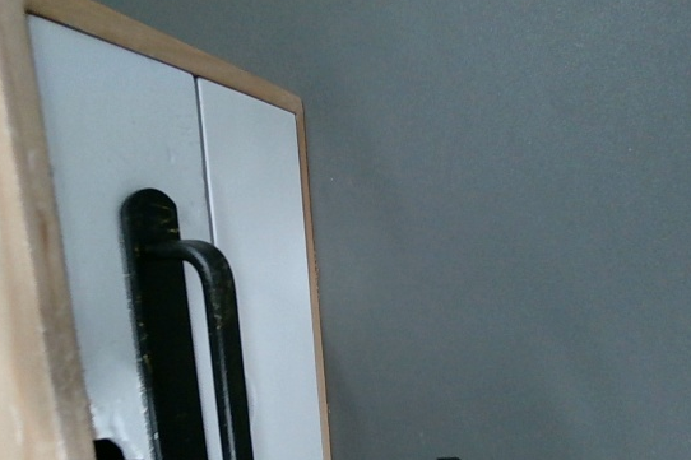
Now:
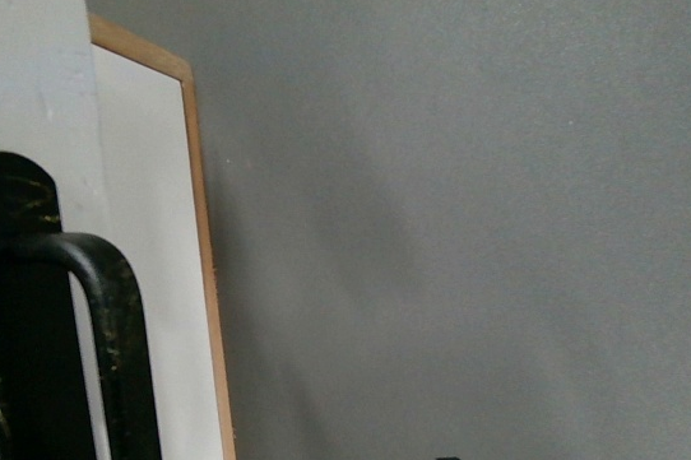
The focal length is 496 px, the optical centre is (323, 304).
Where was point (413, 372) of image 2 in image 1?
[487, 357]
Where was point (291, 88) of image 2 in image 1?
[388, 119]
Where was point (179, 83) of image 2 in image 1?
[293, 115]
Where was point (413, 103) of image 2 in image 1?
[494, 133]
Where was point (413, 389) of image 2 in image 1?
[487, 372]
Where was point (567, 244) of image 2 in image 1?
[625, 250]
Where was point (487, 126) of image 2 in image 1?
[557, 152]
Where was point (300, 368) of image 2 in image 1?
[388, 353]
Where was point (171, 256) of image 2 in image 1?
[288, 258]
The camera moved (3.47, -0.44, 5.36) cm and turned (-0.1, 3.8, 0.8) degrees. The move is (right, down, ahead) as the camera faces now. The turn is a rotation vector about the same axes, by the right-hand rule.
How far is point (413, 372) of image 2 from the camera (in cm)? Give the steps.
Match in image 1: (487, 357)
Lens distortion: small
With the camera's turn undone = (487, 357) rotated by (0.1, -3.8, -0.8) degrees = (452, 353)
Shift in x = 452 - 413 = 39 px
Pixels from centre = 452 - 323 = 129 px
Depth = (focal length * move right - pixels from centre * move ahead) / shift = (496 * 3.47 - 129 * 5.36) / 39 = (1721.12 - 691.44) / 39 = 1029.68 / 39 = 26.4 cm
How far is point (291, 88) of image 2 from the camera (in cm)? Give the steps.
Match in image 1: (388, 119)
Lens distortion: small
With the camera's turn undone = (388, 119) rotated by (0.1, -3.8, -0.8) degrees = (352, 119)
Shift in x = 352 - 291 = 61 px
Pixels from centre = 352 - 323 = 29 px
Depth = (focal length * move right - pixels from centre * move ahead) / shift = (496 * 3.47 - 29 * 5.36) / 61 = (1721.12 - 155.44) / 61 = 1565.68 / 61 = 25.7 cm
